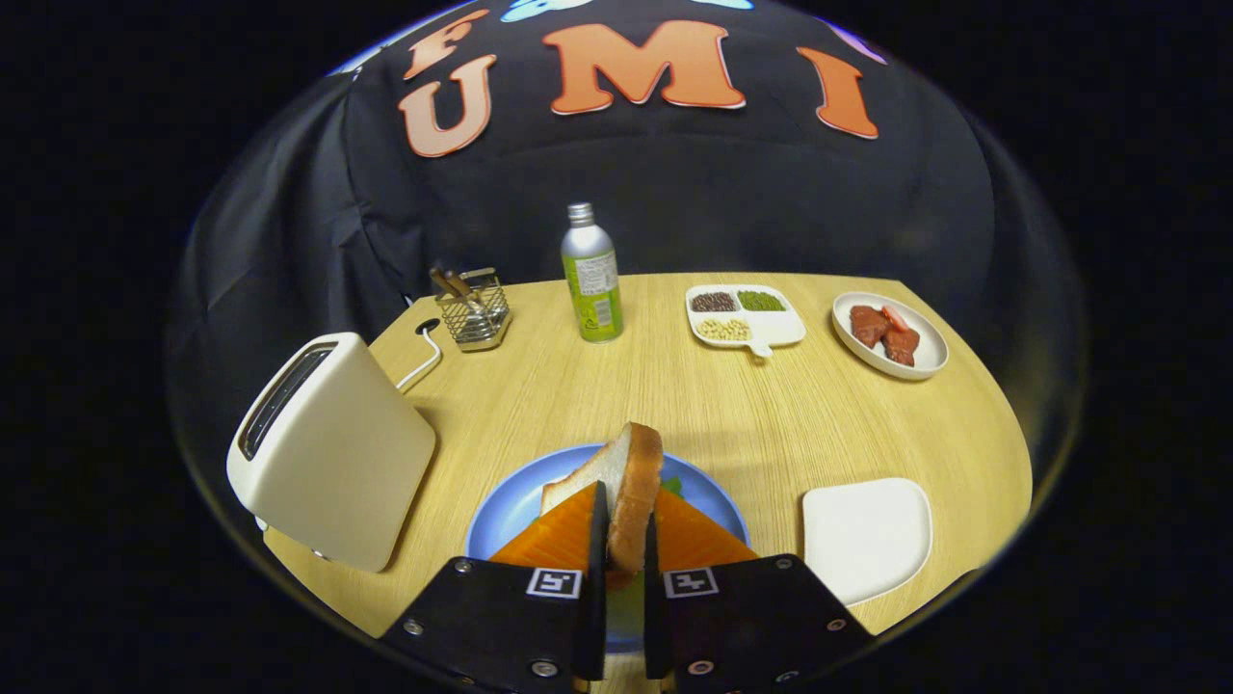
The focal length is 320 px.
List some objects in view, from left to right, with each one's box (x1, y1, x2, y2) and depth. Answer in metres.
metal wire basket: [435, 267, 512, 352], 0.430 m
blue plate: [465, 444, 748, 653], 0.213 m
green bottle: [562, 202, 623, 343], 0.333 m
white divided plate: [685, 284, 806, 358], 0.383 m
red meat piece: [851, 306, 890, 349], 0.347 m

